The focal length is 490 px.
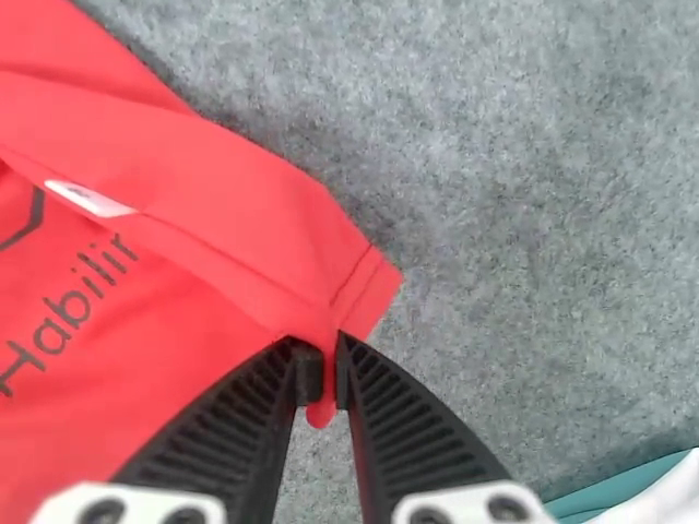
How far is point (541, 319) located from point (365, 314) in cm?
9.1

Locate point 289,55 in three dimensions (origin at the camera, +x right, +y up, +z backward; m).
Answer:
(-0.025, 0.074, -0.176)

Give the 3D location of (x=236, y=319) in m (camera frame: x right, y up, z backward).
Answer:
(-0.046, -0.021, -0.183)

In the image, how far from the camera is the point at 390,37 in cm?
18.0

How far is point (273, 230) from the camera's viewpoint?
148 mm

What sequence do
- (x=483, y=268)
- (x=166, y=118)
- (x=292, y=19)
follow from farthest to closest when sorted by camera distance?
(x=483, y=268), (x=292, y=19), (x=166, y=118)

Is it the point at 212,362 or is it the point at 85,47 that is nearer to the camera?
the point at 85,47

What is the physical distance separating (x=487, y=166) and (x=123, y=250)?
139 mm

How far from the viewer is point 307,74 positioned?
0.179 m

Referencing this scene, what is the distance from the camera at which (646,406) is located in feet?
0.764

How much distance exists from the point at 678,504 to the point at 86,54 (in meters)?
0.278

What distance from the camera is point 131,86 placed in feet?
0.524

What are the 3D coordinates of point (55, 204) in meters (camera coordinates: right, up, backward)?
(-0.102, 0.019, -0.165)

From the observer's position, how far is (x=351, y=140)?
0.186m

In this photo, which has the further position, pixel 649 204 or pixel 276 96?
pixel 649 204

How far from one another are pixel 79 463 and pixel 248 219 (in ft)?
0.371

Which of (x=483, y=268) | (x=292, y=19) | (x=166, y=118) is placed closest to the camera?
(x=166, y=118)

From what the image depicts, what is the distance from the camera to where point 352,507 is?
22.3cm

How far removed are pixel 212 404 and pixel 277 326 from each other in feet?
0.152

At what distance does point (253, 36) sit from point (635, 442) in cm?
24.5

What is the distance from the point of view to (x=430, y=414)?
0.098m

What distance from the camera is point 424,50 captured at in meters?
0.182

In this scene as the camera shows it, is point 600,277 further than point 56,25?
Yes
